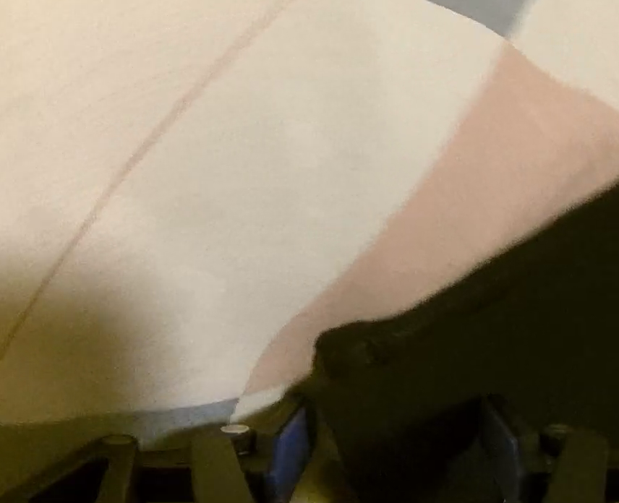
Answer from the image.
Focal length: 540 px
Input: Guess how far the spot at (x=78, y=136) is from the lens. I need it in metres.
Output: 0.094
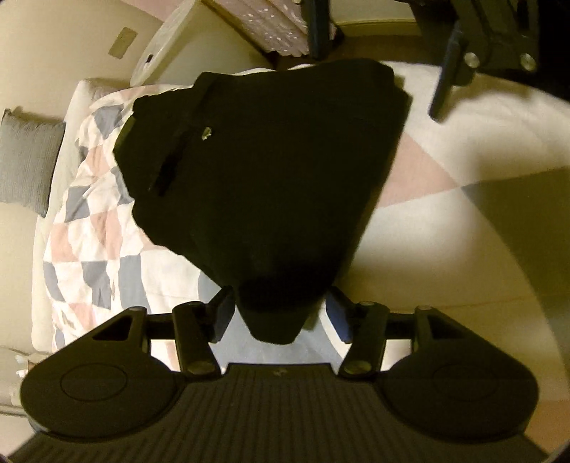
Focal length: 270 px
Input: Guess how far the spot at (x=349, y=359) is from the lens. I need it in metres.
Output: 0.065
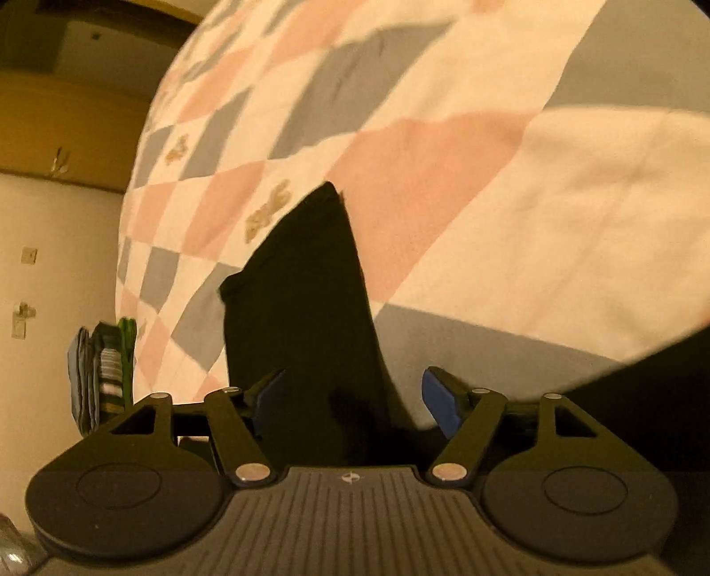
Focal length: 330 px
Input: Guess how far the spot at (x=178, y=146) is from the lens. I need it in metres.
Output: 0.479
